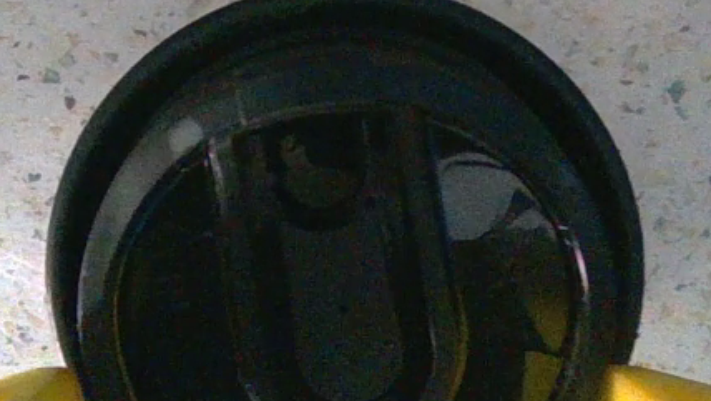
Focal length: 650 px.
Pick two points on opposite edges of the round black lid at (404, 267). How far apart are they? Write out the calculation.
True size ≈ 8.7 cm
Opposite edges: (47, 267), (643, 267)
Apparent size = 643 - 47 = 596 px
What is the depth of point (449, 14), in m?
0.091
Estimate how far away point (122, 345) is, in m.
0.087
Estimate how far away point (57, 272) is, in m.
0.093
